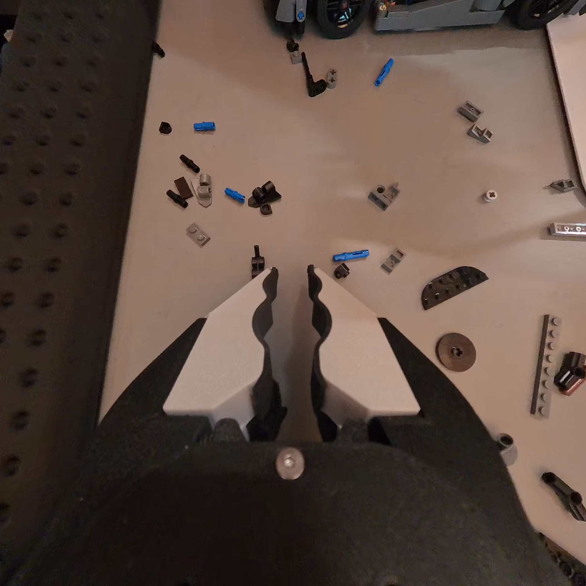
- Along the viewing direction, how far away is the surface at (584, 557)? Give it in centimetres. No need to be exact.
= 14
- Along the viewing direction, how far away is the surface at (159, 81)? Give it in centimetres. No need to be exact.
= 20
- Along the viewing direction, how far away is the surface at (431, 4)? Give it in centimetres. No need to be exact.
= 19
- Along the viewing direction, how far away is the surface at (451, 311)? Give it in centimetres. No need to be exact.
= 16
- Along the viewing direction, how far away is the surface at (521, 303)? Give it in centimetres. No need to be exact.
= 16
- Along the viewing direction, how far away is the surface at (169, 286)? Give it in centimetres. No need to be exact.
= 17
